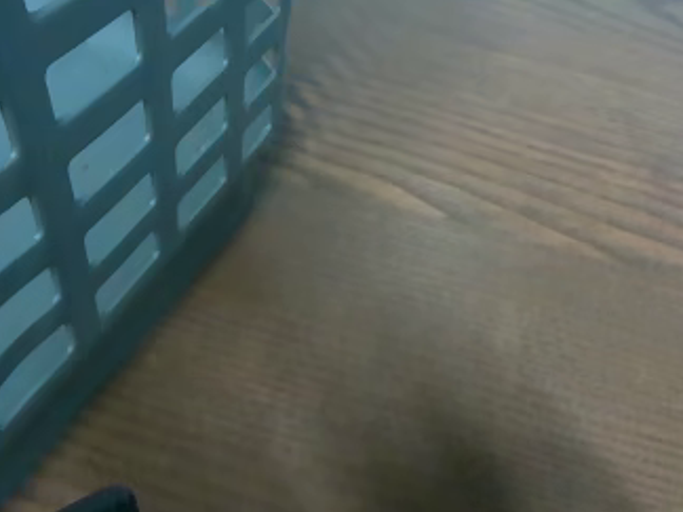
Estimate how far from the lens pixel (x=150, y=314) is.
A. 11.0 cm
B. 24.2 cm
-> B.
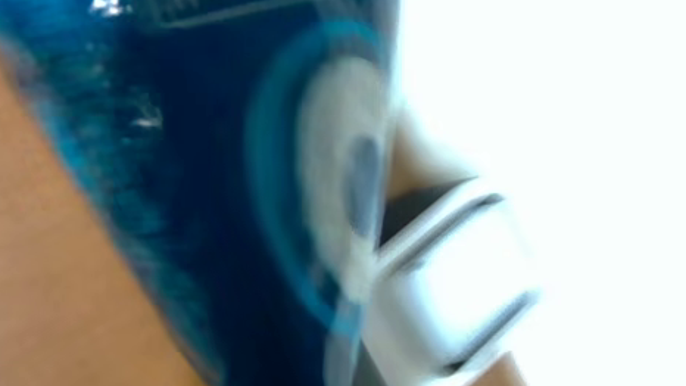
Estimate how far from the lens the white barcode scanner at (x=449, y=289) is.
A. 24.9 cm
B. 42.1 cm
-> A.
